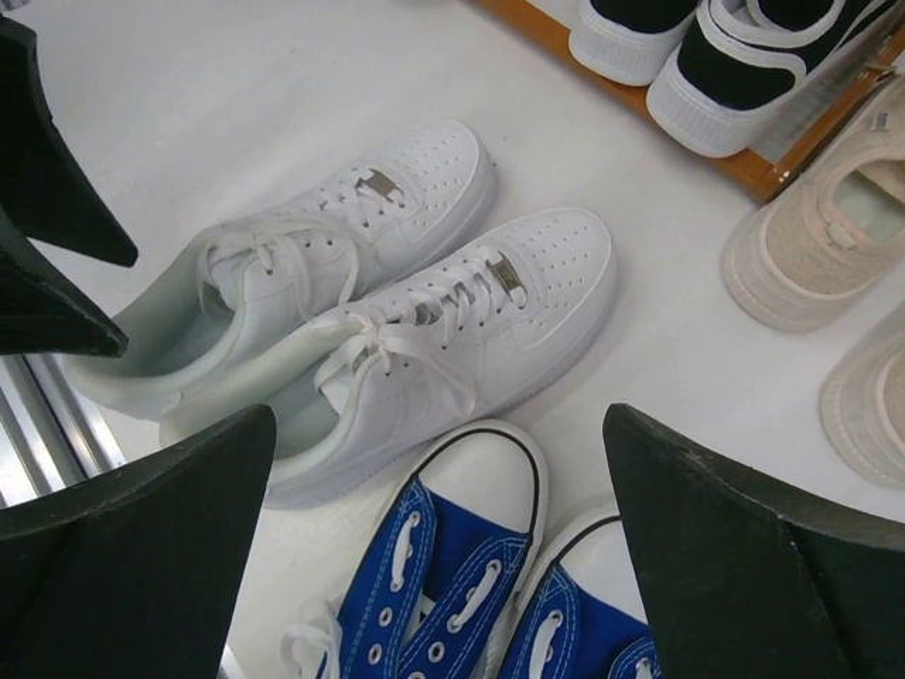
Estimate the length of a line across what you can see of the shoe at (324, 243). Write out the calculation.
True size ≈ 27.0 cm
Endpoints: (75, 385), (484, 152)
Size in pixels = sqrt((484 - 75)^2 + (385 - 152)^2) = 471 px
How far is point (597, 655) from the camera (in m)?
0.275
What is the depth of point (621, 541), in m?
0.298
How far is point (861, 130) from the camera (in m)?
0.336
